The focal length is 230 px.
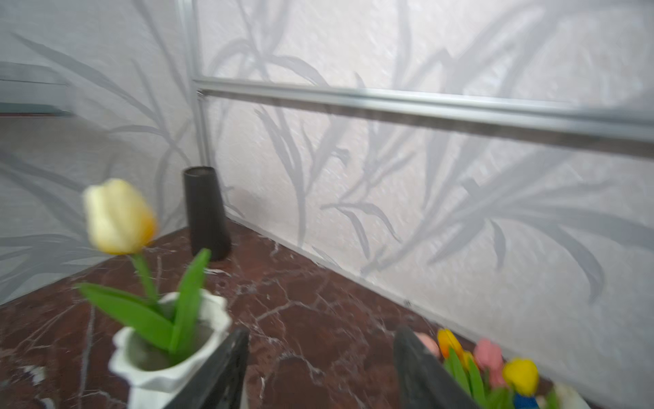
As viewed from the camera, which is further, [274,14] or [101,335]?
[274,14]

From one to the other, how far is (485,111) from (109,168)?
0.832 m

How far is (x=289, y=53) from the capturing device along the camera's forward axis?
1.714ft

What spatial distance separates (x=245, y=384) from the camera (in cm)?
35.4

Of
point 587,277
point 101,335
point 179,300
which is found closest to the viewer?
point 179,300

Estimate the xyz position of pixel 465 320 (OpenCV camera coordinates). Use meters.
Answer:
(0.310, 0.225, 0.485)

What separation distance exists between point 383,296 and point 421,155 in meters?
0.301

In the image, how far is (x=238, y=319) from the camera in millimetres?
452

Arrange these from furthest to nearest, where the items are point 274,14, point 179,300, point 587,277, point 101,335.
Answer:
point 274,14
point 101,335
point 587,277
point 179,300

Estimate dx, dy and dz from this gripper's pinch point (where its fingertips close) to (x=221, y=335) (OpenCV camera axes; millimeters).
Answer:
(-68, 36, 70)

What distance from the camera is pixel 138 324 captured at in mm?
161

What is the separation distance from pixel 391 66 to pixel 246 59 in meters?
0.380

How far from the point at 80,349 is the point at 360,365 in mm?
472

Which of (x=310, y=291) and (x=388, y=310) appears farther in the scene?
(x=310, y=291)

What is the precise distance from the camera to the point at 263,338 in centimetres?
42.1

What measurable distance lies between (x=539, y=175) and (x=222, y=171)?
2.660 feet

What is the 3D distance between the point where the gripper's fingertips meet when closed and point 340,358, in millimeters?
365

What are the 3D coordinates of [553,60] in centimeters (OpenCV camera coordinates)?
(32.0, -18.6, 31.3)

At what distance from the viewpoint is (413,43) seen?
1.285ft

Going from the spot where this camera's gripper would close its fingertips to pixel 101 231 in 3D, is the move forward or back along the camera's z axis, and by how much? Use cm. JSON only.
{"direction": "forward", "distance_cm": 4.8}

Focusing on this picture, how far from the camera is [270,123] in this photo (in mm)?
616

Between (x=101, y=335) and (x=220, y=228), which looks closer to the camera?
(x=101, y=335)

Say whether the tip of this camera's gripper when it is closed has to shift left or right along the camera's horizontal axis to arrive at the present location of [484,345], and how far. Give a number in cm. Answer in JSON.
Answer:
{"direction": "right", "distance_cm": 27.0}

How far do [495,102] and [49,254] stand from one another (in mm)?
953

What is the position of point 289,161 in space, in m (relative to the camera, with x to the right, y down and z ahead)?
(-0.079, -0.114, 0.621)

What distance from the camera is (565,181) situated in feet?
1.124

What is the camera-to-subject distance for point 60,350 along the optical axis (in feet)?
1.251
